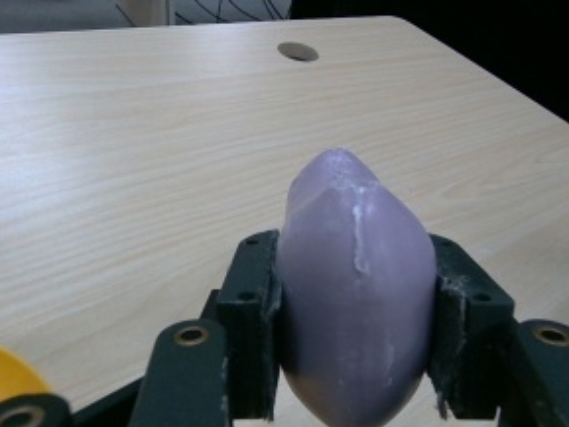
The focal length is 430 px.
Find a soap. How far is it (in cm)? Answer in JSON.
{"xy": [355, 252], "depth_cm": 7.4}
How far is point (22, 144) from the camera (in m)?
0.303
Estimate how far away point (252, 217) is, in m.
0.301
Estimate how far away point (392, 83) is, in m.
0.505
